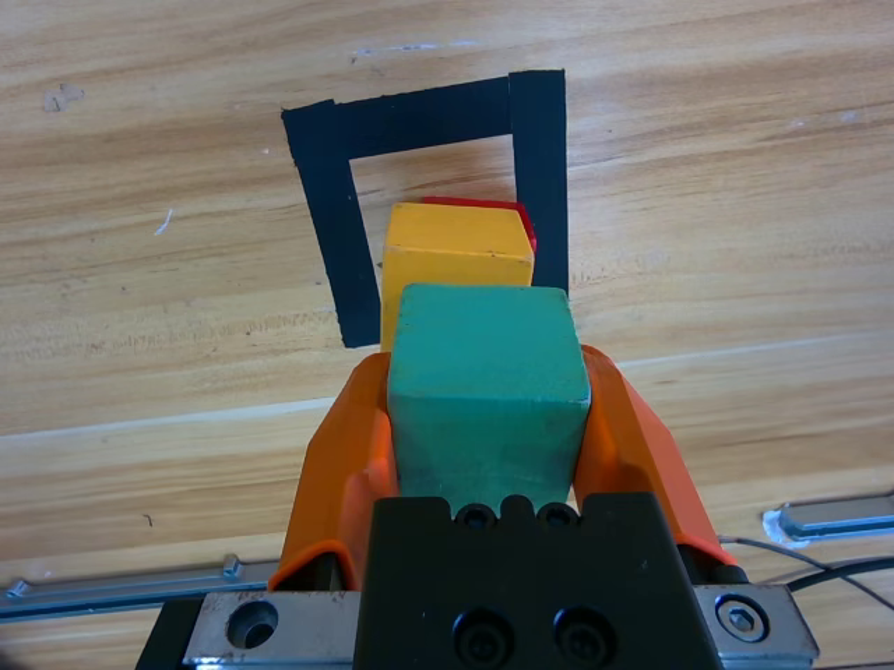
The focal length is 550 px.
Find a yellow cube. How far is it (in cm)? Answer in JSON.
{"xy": [458, 265], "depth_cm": 14.6}
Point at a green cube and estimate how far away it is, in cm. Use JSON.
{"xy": [485, 397], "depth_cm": 10.9}
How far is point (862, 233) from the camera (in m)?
0.227
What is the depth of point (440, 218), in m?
0.165
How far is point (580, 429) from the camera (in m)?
0.114
